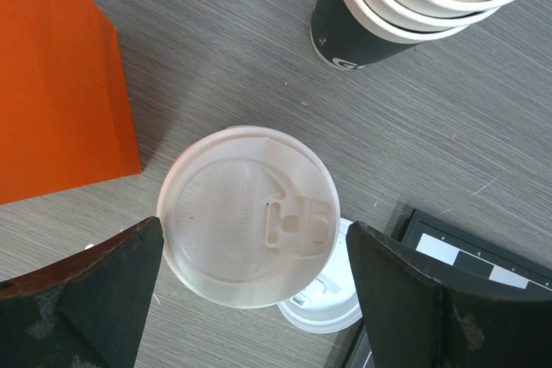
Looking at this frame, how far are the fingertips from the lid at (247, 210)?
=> 0.009 metres
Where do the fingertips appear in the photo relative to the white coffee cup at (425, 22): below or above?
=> below
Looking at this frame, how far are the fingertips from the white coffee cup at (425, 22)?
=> 0.124 metres
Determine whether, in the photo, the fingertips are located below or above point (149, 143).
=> below
